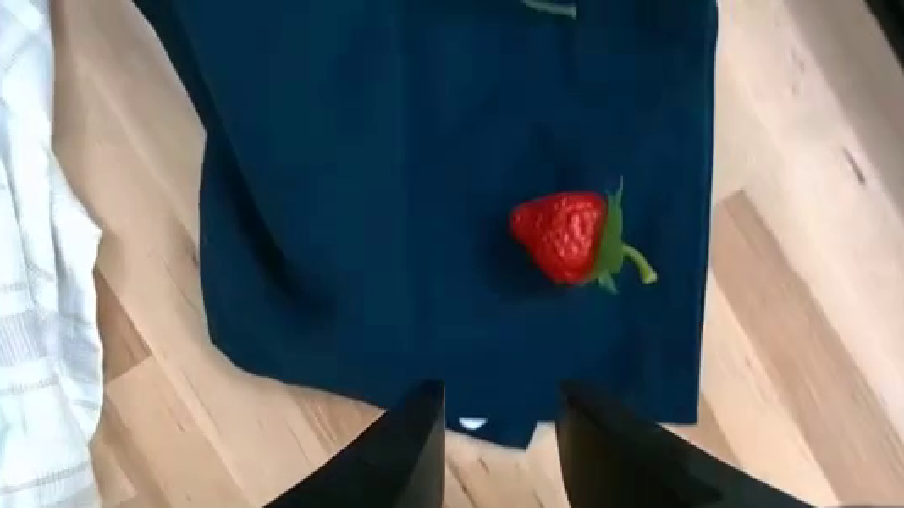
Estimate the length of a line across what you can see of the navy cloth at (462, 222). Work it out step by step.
Physical span ≈ 19.8 cm
Edges: (202, 222), (708, 222)
Apparent span = 708 - 202 = 506 px
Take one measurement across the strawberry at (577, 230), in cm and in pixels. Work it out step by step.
Physical span ≈ 3.2 cm
Edges: (568, 192), (590, 281)
Apparent span = √((590 - 568)² + (281 - 192)²) = 92 px
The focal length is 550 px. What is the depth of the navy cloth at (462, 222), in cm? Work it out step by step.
Depth = focal length × physical span / apparent span = 550 × 19.8 / 506 = 21.5 cm
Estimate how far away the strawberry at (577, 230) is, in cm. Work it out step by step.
Depth = focal length × physical span / apparent span = 550 × 3.2 / 92 = 19.1 cm
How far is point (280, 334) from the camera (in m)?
0.206
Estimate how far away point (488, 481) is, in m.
0.236
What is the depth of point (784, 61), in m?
0.208
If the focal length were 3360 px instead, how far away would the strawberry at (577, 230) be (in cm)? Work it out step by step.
Depth = focal length × physical span / apparent span = 3360 × 3.2 / 92 = 116.9 cm
